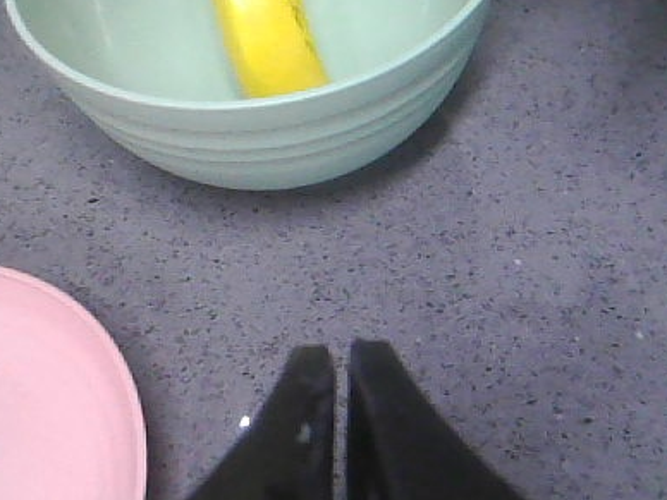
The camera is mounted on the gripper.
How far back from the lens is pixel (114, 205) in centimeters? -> 36.6 cm.
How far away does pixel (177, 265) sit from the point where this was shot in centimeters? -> 34.6 cm.
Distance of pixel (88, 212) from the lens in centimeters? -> 36.5 cm.
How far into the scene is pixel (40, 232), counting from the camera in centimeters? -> 35.9 cm.
